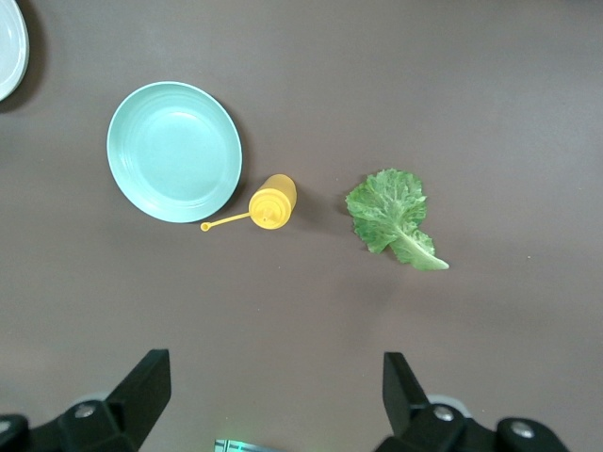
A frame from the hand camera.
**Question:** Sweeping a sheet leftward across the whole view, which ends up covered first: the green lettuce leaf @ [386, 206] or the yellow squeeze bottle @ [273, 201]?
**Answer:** The green lettuce leaf.

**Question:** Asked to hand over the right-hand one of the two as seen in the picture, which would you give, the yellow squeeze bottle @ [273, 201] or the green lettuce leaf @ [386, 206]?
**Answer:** The green lettuce leaf.

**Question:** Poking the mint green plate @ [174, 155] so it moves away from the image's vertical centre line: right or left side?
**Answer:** Right.

